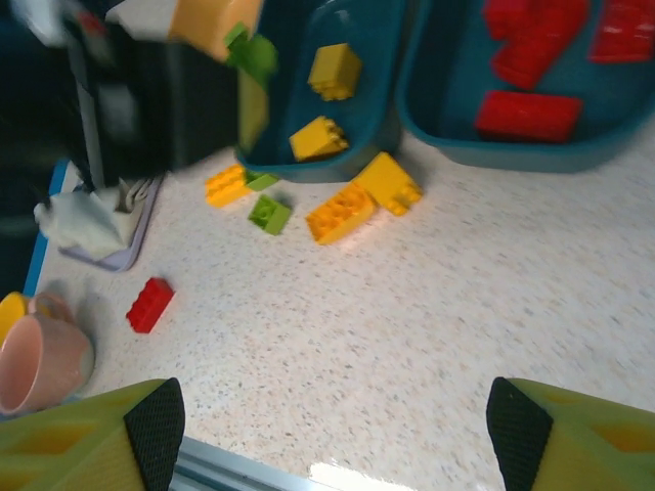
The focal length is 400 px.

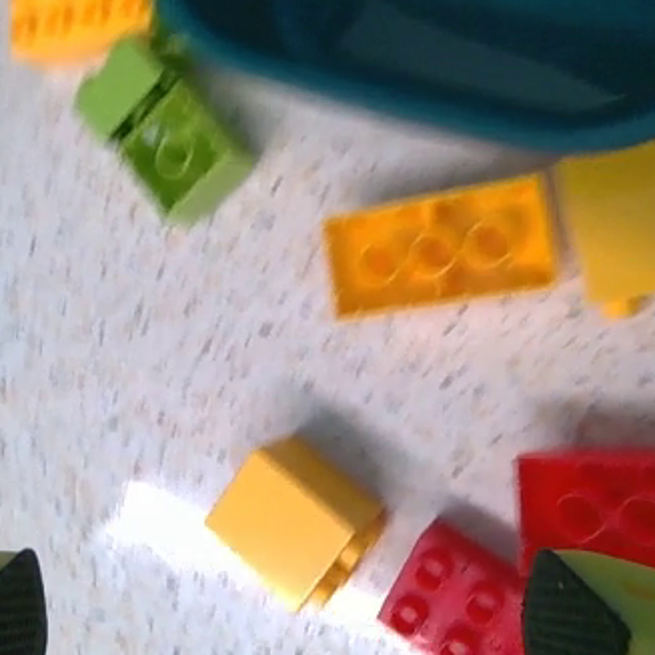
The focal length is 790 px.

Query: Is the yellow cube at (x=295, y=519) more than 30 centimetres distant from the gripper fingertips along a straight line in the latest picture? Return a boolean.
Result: false
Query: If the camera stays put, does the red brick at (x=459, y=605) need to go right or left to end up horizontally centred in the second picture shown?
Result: left
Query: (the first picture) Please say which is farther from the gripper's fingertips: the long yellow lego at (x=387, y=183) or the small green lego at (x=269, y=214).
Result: the small green lego
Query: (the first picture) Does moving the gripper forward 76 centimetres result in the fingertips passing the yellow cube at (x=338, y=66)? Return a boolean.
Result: true
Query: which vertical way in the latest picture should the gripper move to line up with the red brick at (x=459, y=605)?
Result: down
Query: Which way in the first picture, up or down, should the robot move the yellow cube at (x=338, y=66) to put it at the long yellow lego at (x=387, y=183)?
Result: down
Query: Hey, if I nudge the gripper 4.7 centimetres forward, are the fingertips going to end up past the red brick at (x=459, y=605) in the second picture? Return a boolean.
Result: false
